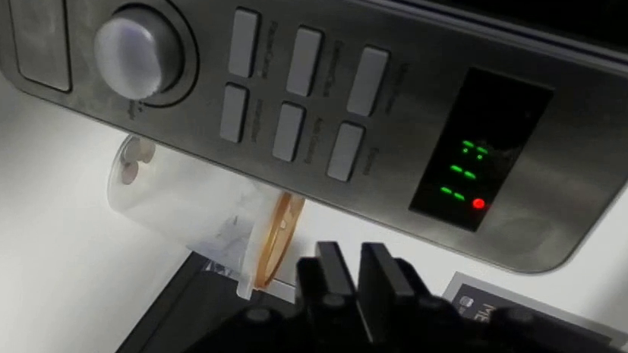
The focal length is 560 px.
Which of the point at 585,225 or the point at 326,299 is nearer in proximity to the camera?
the point at 326,299

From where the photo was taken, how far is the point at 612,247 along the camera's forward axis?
713 millimetres

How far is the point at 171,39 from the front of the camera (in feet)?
0.645

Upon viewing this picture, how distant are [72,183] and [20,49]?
0.500 feet

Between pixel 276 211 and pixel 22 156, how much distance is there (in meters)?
0.157

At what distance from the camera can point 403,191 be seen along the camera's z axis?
20.2 centimetres

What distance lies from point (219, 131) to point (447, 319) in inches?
4.82

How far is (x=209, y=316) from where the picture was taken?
0.636 metres

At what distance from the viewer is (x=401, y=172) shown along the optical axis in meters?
0.198

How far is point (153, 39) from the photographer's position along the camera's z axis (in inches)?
7.59

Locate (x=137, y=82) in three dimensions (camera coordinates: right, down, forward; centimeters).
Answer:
(-6.4, -3.4, 20.1)

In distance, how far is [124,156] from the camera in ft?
1.367

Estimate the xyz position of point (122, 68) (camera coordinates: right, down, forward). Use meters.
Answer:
(-0.070, -0.039, 0.200)

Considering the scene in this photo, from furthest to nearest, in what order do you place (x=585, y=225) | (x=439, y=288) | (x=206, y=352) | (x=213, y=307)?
(x=439, y=288) > (x=213, y=307) > (x=585, y=225) > (x=206, y=352)

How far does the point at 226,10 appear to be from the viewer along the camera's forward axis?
0.189 metres

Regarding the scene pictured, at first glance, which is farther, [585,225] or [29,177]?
[29,177]
